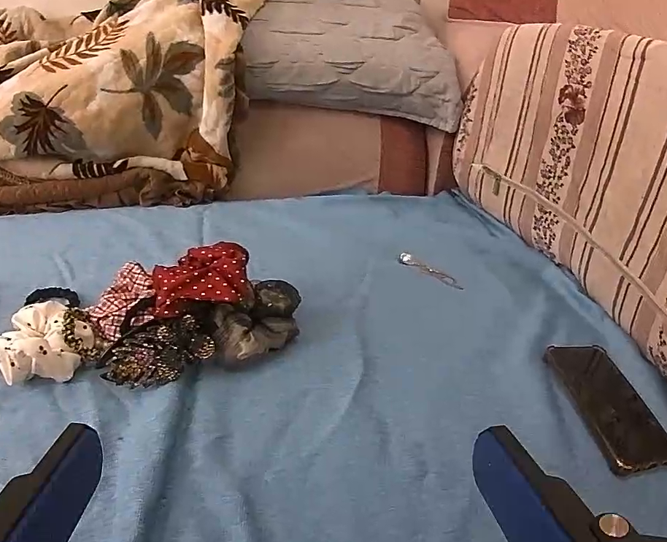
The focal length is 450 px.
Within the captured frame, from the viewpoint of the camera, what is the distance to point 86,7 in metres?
0.723

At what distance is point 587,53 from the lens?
17.94 inches

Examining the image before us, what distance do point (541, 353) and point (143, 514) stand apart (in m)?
0.370

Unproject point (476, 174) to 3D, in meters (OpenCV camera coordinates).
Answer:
(0.232, -0.155, 0.687)

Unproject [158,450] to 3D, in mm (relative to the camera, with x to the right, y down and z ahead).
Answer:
(-112, 116, 258)

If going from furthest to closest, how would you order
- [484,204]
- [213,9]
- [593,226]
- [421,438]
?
[484,204]
[213,9]
[593,226]
[421,438]

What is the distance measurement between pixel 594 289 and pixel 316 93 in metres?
0.485

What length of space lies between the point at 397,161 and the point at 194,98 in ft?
1.172

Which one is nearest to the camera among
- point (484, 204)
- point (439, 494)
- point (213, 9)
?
point (439, 494)

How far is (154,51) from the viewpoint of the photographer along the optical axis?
557 millimetres

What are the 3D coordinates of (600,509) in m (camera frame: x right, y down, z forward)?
(0.194, 0.161, 0.242)

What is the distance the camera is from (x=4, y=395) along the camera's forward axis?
0.883 ft

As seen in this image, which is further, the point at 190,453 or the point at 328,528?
the point at 190,453

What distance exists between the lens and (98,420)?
0.892ft

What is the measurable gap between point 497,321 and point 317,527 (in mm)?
297

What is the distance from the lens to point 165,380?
0.310m

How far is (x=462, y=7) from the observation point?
85.7cm

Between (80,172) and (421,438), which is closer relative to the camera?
(421,438)

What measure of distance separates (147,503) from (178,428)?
6.6 centimetres

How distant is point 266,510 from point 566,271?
0.494m

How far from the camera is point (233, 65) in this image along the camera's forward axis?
57.2 centimetres

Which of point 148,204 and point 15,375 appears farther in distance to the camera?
point 148,204

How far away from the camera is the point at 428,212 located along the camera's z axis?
699mm
